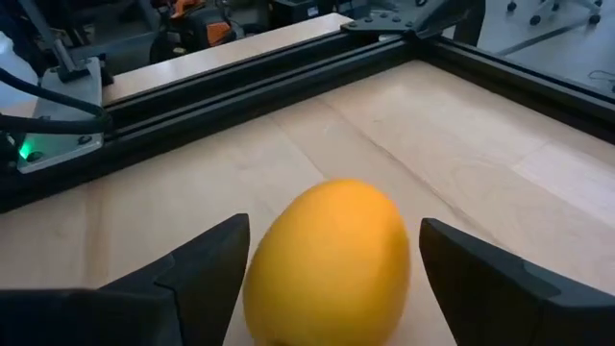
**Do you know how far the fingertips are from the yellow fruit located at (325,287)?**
Around 25 mm to the yellow fruit.

